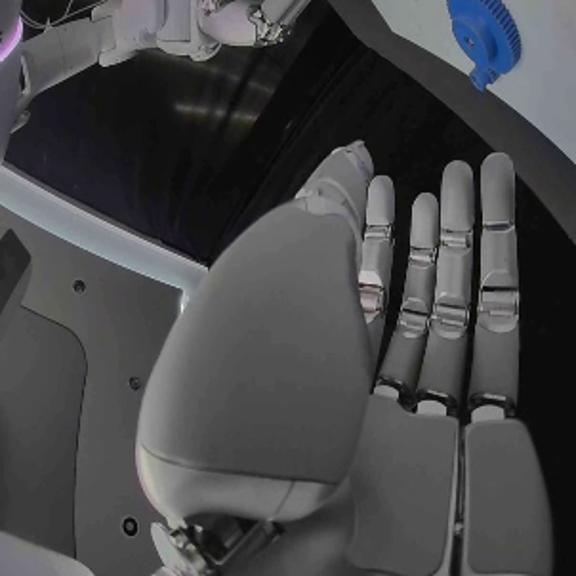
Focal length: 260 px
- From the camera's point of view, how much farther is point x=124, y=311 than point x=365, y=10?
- Around 87.0 centimetres
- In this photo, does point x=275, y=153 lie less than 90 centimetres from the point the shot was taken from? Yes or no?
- No
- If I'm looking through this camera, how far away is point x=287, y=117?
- Around 108.1 centimetres
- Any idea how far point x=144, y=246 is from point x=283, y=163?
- Around 87.6 centimetres
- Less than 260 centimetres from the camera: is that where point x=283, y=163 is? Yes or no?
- Yes
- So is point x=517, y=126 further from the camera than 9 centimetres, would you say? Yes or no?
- Yes
